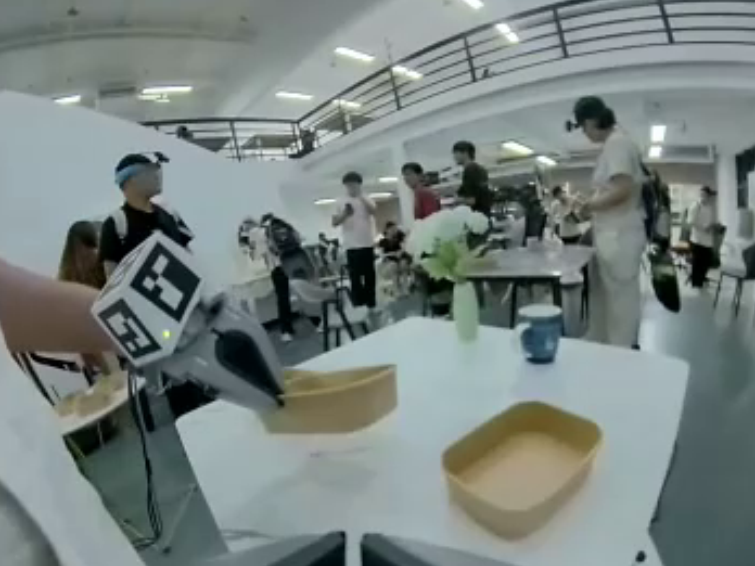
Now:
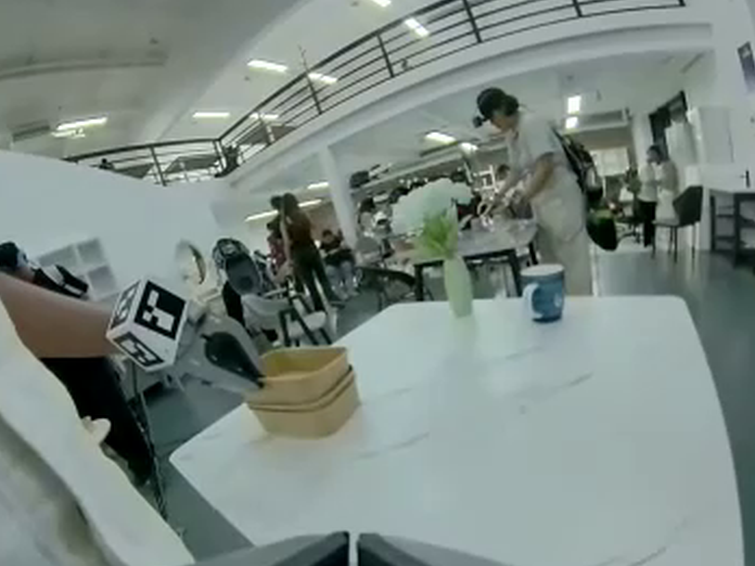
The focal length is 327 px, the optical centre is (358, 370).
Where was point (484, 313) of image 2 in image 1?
[491, 341]
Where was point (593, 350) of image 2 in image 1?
[563, 400]
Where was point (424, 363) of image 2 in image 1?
[406, 380]
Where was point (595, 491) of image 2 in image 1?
[479, 536]
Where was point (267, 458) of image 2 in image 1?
[245, 436]
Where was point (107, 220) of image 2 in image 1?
[177, 188]
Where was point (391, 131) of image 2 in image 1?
[467, 135]
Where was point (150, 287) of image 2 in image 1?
moved
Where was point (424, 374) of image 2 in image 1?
[400, 390]
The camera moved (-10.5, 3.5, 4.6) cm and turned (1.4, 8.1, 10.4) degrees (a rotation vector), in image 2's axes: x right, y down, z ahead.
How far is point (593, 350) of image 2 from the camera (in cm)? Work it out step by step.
Same point in image 1: (563, 400)
Lens distortion: too large to triangulate
Depth ≈ 41.9 cm
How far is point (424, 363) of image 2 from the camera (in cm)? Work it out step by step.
Same point in image 1: (406, 380)
Lens distortion: small
Without the rotation = (406, 380) rotated by (-1.4, -8.1, -10.4) degrees = (361, 383)
Shift in x = 361 - 424 = -63 px
Pixels from centre = 361 - 358 = 3 px
Depth = (focal length * move right - pixels from centre * move ahead) / shift = (327 * (-10.5) - 3 * 4.6) / (-63) = (-3433.5 - 13.8) / (-63) = -3447.3 / (-63) = 54.7 cm
